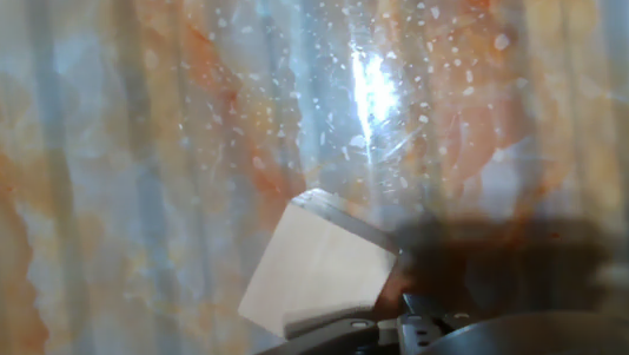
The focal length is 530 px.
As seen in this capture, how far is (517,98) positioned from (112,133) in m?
0.196

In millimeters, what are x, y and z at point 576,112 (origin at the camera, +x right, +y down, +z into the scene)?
(120, -30, 241)

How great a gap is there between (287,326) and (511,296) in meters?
0.109

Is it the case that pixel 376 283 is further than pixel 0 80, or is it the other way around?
pixel 0 80

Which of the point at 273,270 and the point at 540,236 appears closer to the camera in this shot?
the point at 273,270

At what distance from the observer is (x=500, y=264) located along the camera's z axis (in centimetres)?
24.7

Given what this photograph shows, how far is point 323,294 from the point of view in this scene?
20.9 cm

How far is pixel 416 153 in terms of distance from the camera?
0.251m

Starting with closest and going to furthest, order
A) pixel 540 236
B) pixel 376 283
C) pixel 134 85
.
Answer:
1. pixel 376 283
2. pixel 540 236
3. pixel 134 85

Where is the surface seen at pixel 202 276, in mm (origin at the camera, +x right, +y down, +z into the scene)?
(-56, 49, 265)

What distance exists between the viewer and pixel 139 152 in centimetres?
26.7

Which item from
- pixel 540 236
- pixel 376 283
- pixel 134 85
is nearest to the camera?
pixel 376 283

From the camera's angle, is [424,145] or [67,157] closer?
[424,145]

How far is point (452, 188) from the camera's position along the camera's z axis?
0.249 m

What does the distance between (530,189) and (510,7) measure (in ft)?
0.275

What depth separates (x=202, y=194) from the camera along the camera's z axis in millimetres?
264

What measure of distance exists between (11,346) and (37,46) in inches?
6.02

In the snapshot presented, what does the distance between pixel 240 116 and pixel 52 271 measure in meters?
0.125

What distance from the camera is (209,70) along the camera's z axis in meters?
0.261

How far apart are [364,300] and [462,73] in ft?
0.377

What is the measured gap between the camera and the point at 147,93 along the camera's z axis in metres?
0.265

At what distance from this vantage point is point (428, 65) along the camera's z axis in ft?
0.816

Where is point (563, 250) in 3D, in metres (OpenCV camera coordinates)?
(0.115, 0.034, 0.243)
